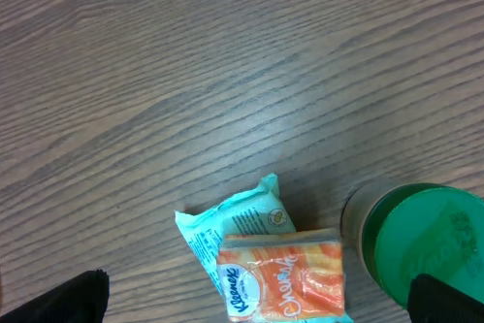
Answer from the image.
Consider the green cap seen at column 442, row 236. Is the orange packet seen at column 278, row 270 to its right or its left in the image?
left

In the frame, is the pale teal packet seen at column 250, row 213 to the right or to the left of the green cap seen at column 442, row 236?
left

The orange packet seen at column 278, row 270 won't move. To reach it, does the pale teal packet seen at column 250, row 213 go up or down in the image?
down

